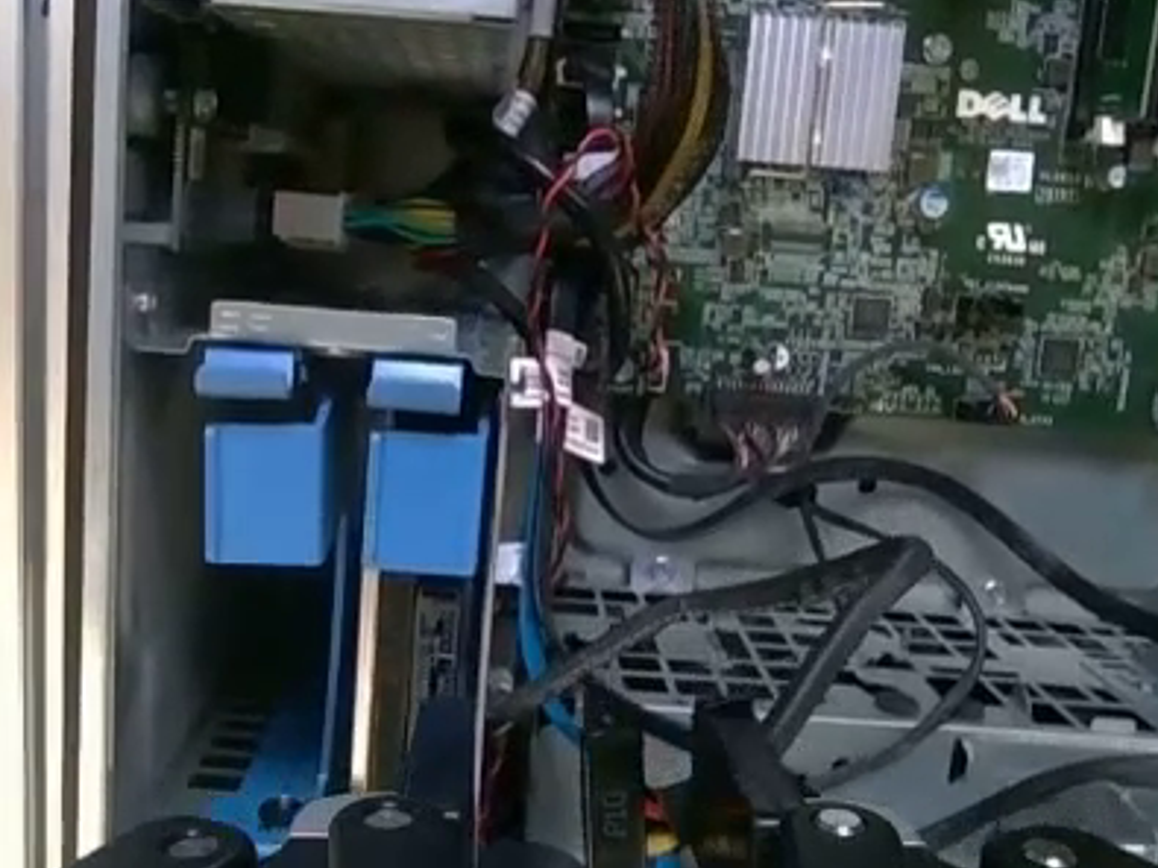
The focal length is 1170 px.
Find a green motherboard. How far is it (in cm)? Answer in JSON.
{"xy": [1109, 285], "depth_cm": 34.2}
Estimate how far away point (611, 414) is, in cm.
34.9
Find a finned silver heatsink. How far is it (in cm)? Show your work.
Location: (822, 83)
Edge pixels: (815, 169), (825, 14)
Size in the image = sqrt((825 - 815)^2 + (169 - 14)^2) = 155 px
True size: about 4.3 cm
Depth = focal length * true size / size in the image = 1170 * 4.3 / 155 = 32.5 cm
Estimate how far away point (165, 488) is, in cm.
24.1
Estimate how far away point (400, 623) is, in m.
0.220
